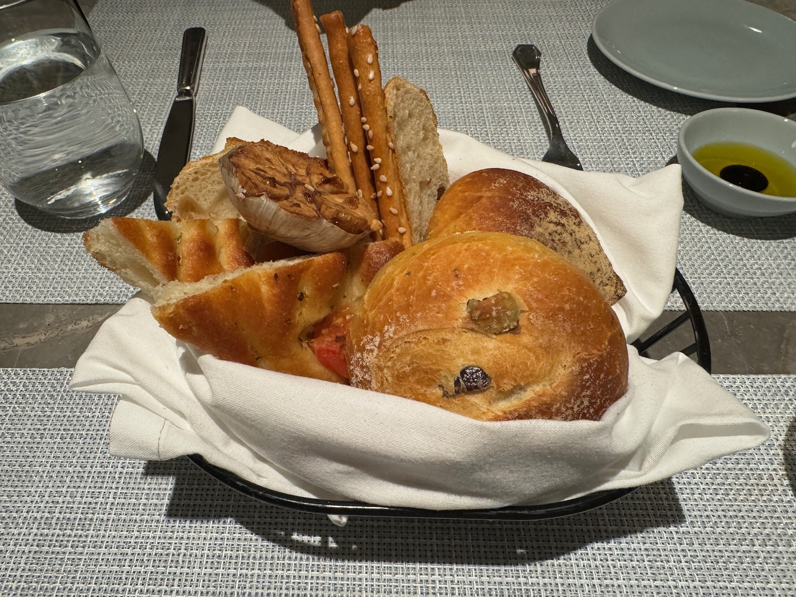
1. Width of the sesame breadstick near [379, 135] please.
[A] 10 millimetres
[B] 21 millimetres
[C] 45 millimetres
[A]
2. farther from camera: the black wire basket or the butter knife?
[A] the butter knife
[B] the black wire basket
[A]
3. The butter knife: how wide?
16 millimetres
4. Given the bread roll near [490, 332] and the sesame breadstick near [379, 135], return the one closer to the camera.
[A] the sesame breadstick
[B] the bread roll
[B]
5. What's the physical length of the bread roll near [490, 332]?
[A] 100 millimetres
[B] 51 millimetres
[A]
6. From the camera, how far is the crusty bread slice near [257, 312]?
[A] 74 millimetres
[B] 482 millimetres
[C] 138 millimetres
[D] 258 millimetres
[D]
